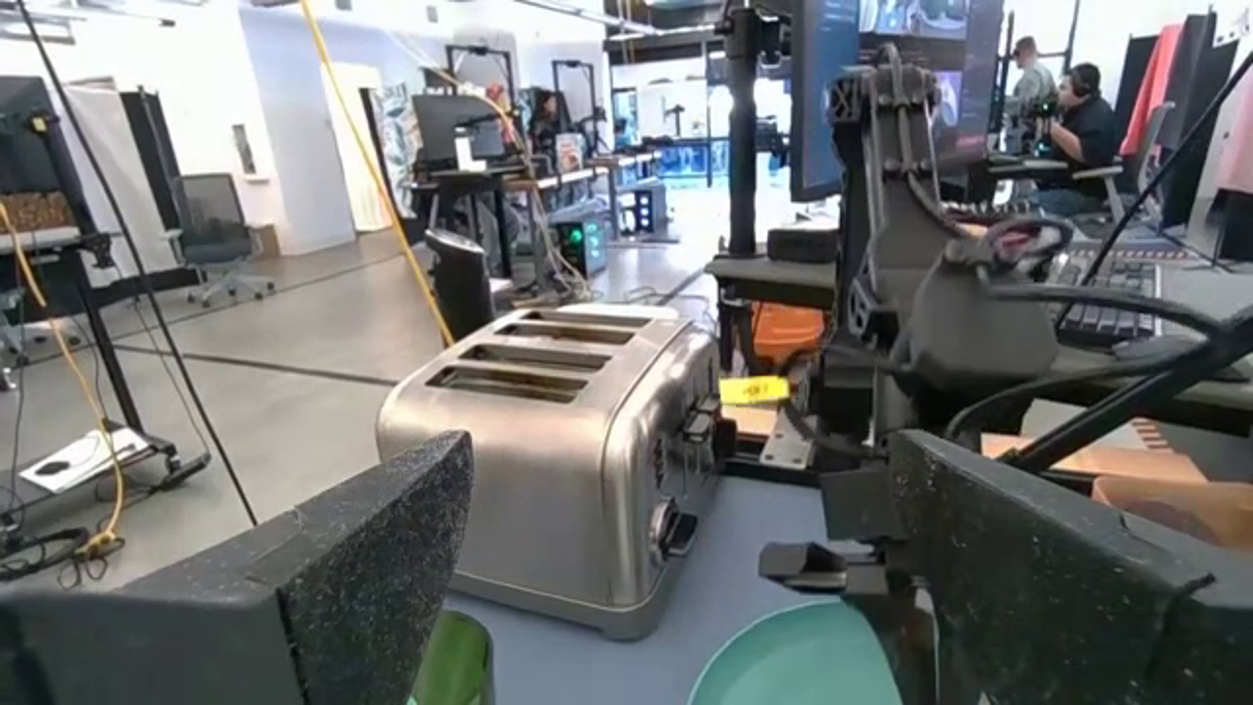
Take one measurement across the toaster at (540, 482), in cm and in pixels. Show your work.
Actual size ≈ 29.9 cm
Edges: (503, 605), (593, 309)
Size in the image = √((593 - 503)² + (605 - 309)²) = 309 px
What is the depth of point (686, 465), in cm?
55.9
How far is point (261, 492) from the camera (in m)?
2.421
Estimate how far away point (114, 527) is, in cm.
232.1
